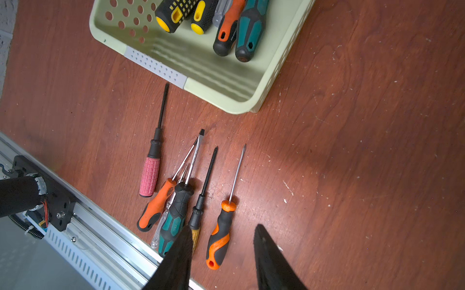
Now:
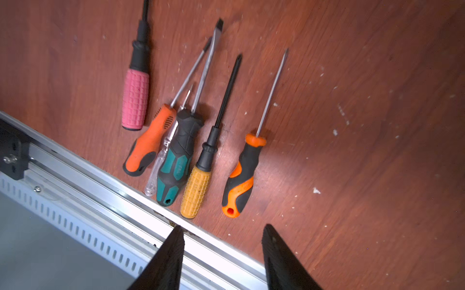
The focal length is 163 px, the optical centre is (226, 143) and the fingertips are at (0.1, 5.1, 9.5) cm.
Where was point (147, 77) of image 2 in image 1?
[158, 161]
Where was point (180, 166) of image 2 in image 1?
[176, 225]
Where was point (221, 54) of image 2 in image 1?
[205, 146]
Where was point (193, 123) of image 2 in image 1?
[185, 193]
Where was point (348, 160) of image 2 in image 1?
[298, 223]
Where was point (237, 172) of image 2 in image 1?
[215, 231]
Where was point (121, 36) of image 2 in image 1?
[145, 135]
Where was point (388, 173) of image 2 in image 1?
[330, 234]
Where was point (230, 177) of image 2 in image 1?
[211, 235]
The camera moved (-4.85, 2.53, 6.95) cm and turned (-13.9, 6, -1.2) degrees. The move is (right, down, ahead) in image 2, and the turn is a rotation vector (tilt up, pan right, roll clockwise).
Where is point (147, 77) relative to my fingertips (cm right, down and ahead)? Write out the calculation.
Same point in image 1: (158, 161)
Lens distortion: small, but non-square pixels can throw off triangulation
Estimated depth ~ 16.2 cm
Right of the camera ~ -7.8 cm
Down from the camera ~ -6.1 cm
From the fingertips = (right, down, depth) - fingertips = (-7.8, -6.1, 16.2) - (0.1, 5.1, 9.5) = (-7.9, -11.2, 6.7) cm
Between the fingers? no
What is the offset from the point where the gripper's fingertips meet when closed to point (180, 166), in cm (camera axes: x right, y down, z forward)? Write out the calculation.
Same point in image 1: (176, 225)
Lens distortion: small, but non-square pixels can throw off triangulation
Estimated depth ~ 16.1 cm
Right of the camera ~ -4.5 cm
Down from the camera ~ 2.1 cm
From the fingertips = (right, down, depth) - fingertips = (-4.5, 2.1, 16.1) - (0.1, 5.1, 9.5) = (-4.6, -3.0, 6.6) cm
Between the fingers? no
